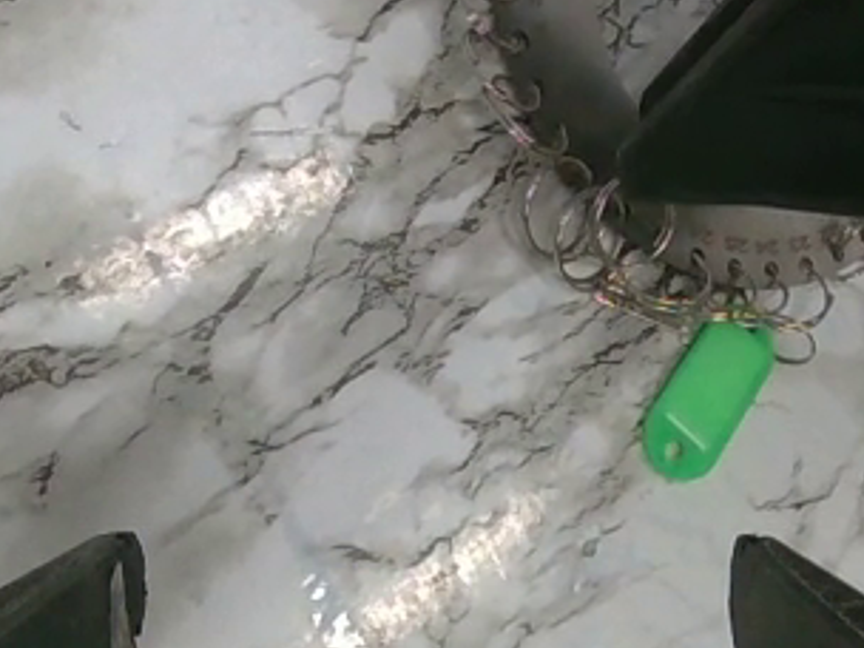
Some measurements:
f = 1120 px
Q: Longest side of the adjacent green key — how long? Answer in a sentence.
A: The physical length of the adjacent green key comes to roughly 1.7 inches.
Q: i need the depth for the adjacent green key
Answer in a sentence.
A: The camera depth at the adjacent green key is 10.5 inches.
